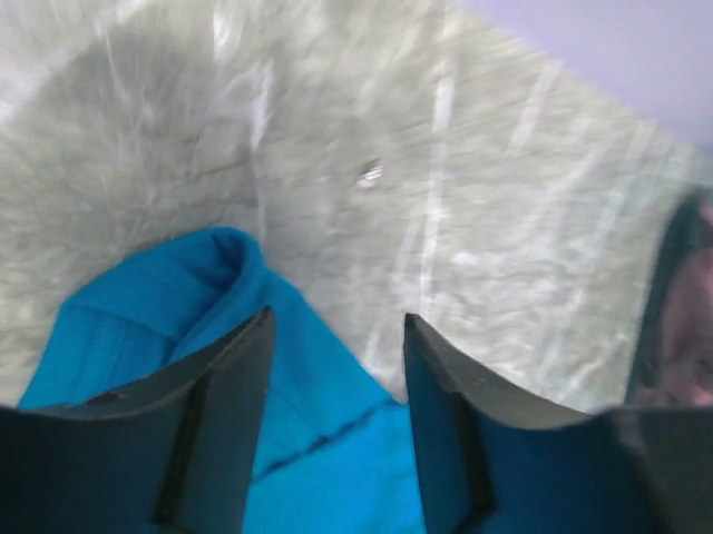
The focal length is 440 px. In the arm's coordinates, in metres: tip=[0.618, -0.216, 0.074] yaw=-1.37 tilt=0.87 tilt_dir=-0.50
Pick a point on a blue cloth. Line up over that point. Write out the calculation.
Blue cloth: pixel (335, 466)
Where the gripper would land: (274, 288)
Error right in the picture ≈ 0.033 m
Error up in the picture ≈ -0.108 m
Picture right, in the arm's axes = (cos(yaw), sin(yaw)) = (cos(-1.37), sin(-1.37)) = (0.199, -0.980)
Picture up, in the arm's axes = (-sin(yaw), cos(yaw)) = (0.980, 0.199)
Move = error right × picture right + error up × picture up = 0.033 × (0.199, -0.980) + (-0.108) × (0.980, 0.199) = (-0.099, -0.054) m
Target = tip + move = (0.618, -0.216) + (-0.099, -0.054) = (0.519, -0.270) m
Length of the move = √((-0.099)² + (-0.054)²) = 0.113 m
Lined up before moving (within 0.02 m)? 0.113 ≥ 0.02, so no
